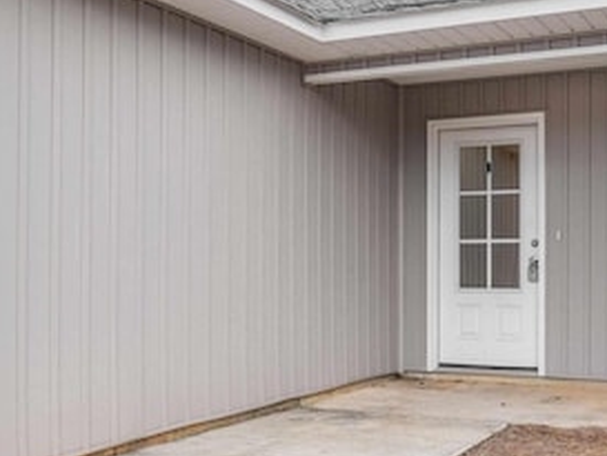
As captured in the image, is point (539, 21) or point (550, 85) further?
point (550, 85)

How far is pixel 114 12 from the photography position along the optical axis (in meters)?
4.79

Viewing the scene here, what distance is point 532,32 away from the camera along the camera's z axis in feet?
17.3

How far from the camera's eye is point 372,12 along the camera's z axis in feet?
18.3

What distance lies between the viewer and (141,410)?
15.9ft

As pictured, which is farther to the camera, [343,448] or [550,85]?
[550,85]

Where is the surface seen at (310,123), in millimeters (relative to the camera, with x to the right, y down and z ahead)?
(78, -792, 6375)

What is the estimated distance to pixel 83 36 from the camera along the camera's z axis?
4600 mm

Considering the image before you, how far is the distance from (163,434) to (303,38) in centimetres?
271

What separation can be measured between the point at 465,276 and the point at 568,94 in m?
1.82

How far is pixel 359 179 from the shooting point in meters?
6.95

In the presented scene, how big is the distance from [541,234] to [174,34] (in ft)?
11.1

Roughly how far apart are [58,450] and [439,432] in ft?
6.97

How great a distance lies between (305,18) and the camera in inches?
219

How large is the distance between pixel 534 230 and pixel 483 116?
1101 millimetres

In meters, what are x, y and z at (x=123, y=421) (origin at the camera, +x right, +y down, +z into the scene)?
(-0.97, 1.08, 4.74)

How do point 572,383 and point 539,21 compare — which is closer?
point 539,21

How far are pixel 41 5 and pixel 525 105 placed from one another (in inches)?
157

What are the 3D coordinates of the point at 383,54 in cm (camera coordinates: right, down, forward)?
(60, -126, 599)

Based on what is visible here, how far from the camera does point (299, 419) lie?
18.2 feet

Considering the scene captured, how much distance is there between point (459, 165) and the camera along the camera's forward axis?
23.9 ft
